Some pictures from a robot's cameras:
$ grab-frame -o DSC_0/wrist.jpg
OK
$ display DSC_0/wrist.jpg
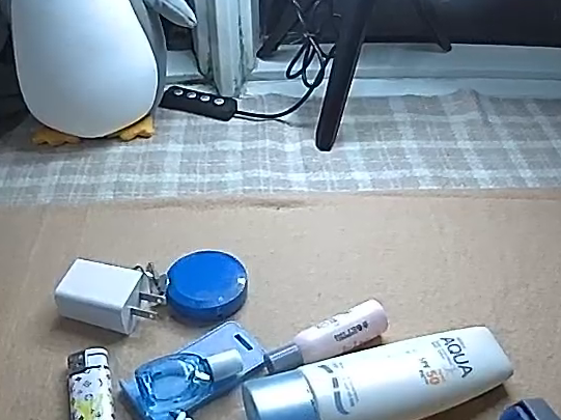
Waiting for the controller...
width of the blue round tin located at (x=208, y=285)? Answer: ~5.0 cm
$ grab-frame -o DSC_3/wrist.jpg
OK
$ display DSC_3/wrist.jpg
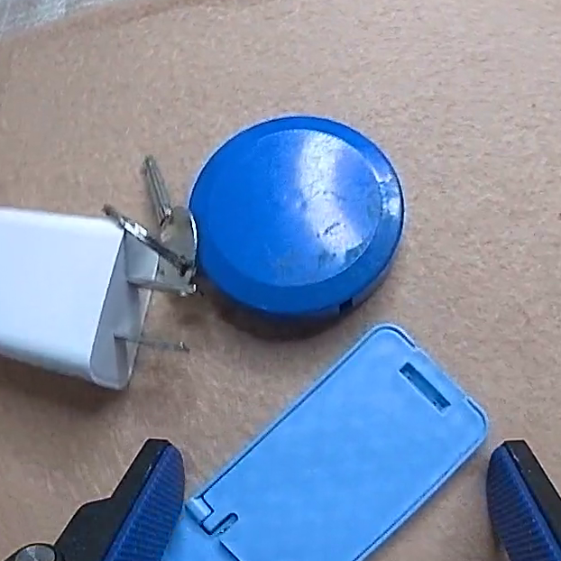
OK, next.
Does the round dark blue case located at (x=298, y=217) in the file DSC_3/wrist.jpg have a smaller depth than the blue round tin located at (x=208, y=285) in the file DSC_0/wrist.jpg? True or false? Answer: true
